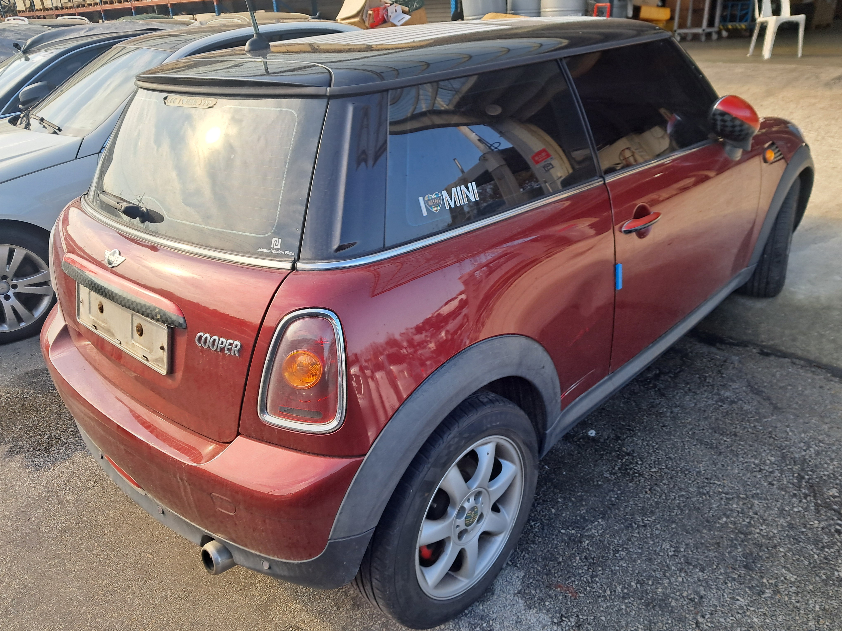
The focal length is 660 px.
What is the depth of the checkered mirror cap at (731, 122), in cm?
234.9
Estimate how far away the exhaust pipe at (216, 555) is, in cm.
165.1
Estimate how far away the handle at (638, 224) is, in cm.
200.6
